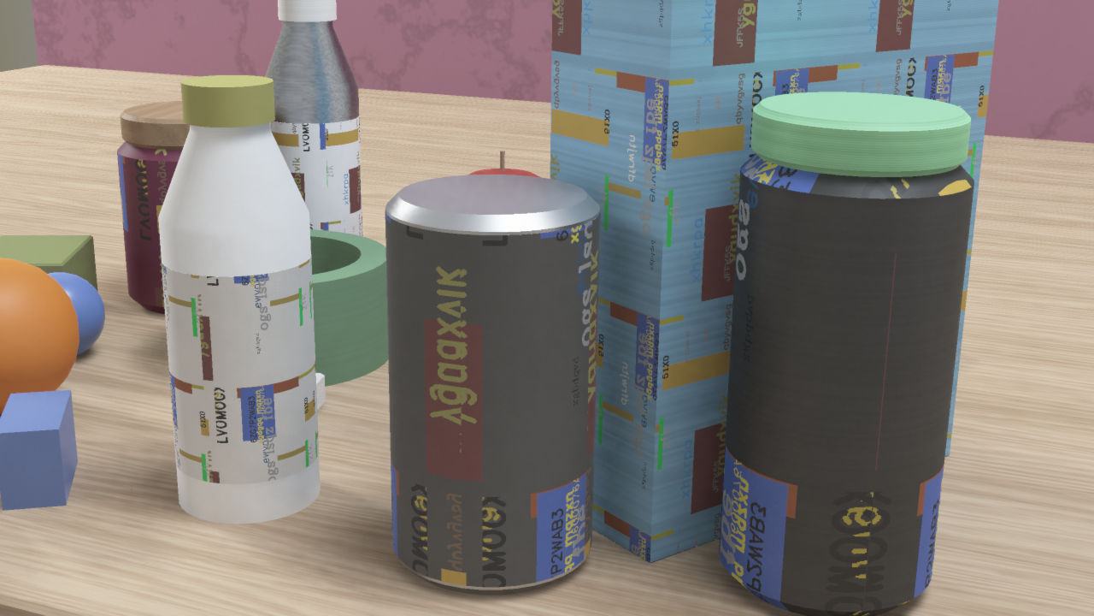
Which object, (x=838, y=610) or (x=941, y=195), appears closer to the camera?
(x=941, y=195)

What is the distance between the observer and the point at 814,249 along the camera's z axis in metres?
0.38

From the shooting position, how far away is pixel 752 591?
42.3 centimetres

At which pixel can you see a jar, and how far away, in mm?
(844, 348), 384 mm

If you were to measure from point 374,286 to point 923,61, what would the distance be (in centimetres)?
26.3

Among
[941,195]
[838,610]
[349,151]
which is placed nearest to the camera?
[941,195]

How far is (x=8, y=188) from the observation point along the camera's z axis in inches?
38.63

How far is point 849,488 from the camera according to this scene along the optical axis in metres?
0.40

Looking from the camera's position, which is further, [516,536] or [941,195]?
[516,536]

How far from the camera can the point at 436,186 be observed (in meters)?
0.43

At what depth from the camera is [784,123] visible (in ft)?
1.25

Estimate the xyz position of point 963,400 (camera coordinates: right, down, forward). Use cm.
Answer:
(18.2, 4.1, 59.6)

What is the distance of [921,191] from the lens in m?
0.37

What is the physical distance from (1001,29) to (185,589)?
1.01 m

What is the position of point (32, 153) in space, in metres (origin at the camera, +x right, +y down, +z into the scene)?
(-0.419, -0.126, 1.109)

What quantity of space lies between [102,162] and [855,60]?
0.78 metres

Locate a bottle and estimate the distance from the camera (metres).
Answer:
(238, 311), 0.450 metres

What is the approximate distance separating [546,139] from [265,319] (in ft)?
2.53

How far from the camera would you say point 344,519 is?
1.562 ft
